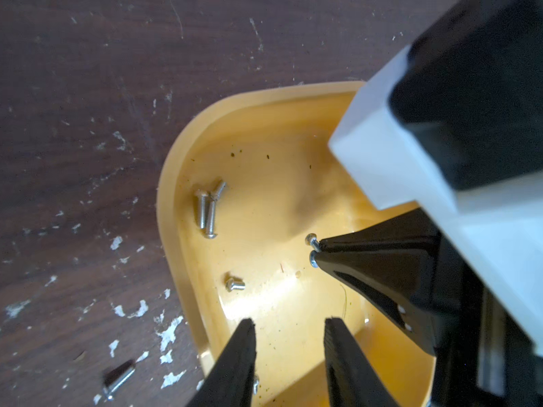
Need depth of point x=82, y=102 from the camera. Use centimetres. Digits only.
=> 13.2
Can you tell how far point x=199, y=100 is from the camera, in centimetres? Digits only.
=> 15.5
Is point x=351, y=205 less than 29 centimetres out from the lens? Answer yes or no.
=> yes
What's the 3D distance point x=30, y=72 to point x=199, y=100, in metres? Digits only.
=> 0.080
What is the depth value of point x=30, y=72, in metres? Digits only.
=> 0.123
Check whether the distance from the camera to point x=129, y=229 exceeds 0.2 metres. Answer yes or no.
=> no
